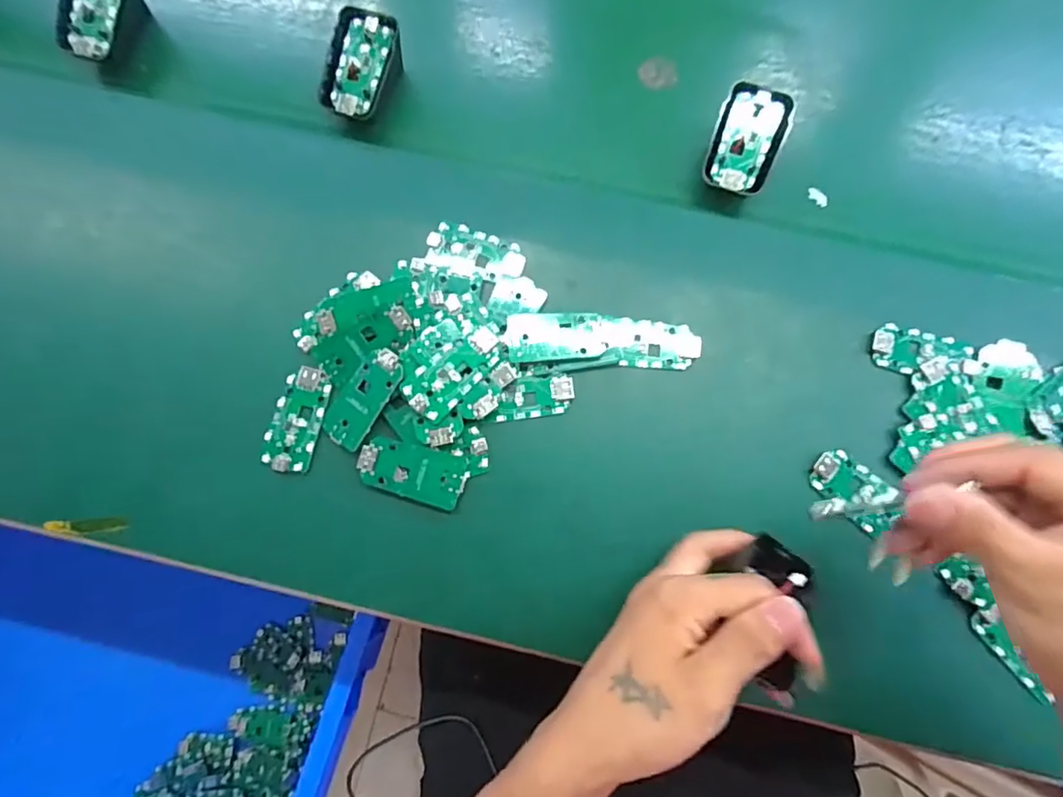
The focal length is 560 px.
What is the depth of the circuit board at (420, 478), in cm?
33.6
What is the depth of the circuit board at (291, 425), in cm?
34.8
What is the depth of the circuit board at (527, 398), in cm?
35.0
